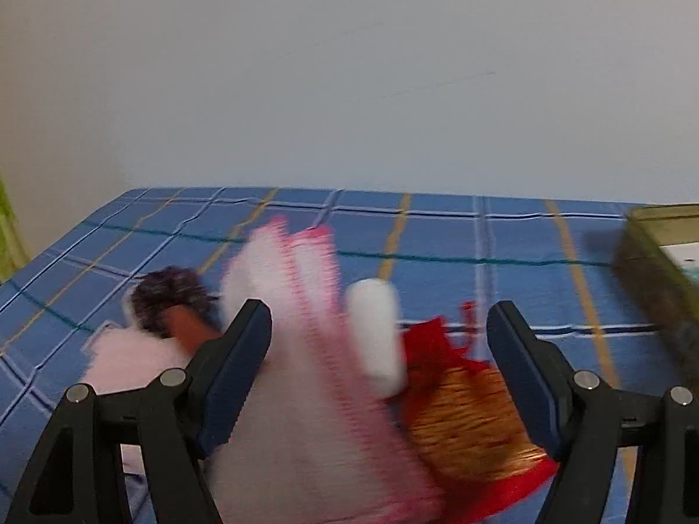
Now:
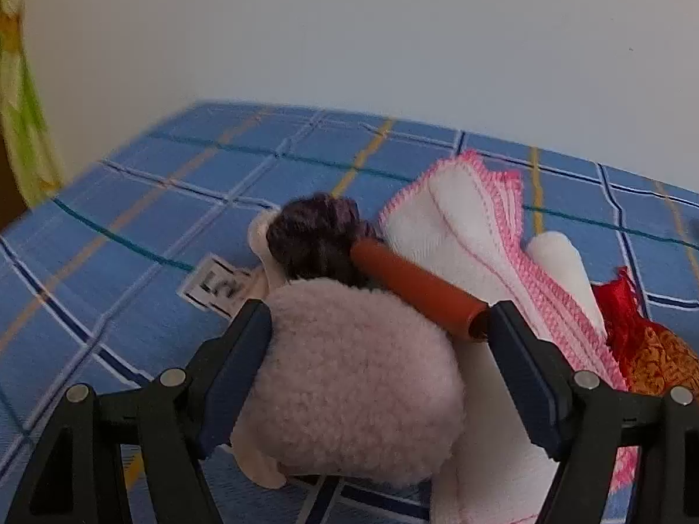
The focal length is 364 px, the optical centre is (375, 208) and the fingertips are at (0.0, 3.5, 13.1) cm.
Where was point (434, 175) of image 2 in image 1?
[249, 242]
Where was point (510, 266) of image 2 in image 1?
[290, 317]
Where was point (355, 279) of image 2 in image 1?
[186, 332]
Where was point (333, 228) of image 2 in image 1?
[173, 294]
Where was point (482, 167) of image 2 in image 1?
[286, 229]
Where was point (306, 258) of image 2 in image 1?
[150, 319]
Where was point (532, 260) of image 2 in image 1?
[342, 308]
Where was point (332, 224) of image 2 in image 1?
[172, 290]
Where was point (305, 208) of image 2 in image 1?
[154, 279]
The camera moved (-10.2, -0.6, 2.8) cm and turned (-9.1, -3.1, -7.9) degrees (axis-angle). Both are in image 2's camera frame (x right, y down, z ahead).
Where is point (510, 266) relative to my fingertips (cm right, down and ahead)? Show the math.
In image 1: (290, 317)
Lens distortion: small
Corrected for the turn = (290, 317) rotated by (9.1, 3.1, 7.9) degrees = (303, 245)
Shift in x = 303 - 510 = -207 px
Pixels from centre = 303 - 375 = -72 px
Depth = (focal length · move right - pixels from centre · move ahead) / shift = (364 · (-10.2) - (-72) · 2.8) / (-207) = (-3712.8 - (-201.6)) / (-207) = -3511.2 / (-207) = 17.0 cm
Right of the camera ≈ 6.7 cm
Down from the camera ≈ 2.9 cm
From the fingertips = (right, down, depth) - fingertips = (6.7, 2.9, 17.0) - (0.0, 3.5, 13.1) = (6.7, -0.6, 3.9) cm
Would the fingertips close on that exact spot? no
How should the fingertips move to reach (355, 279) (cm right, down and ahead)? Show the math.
In image 1: (186, 332)
Lens distortion: too large to triangulate
Estimated depth ≈ 17.1 cm
Right of the camera = (x - centre x) · depth / focal length = (355 - 375) · 17.1 / 364 = -0.9 cm
Down from the camera = (y - centre y) · depth / focal length = (279 - 208) · 17.1 / 364 = 3.3 cm
From the fingertips = (right, down, depth) - fingertips = (-0.9, 3.3, 17.1) - (0.0, 3.5, 13.1) = (-0.9, -0.2, 4.0) cm
Would the fingertips close on that exact spot? no
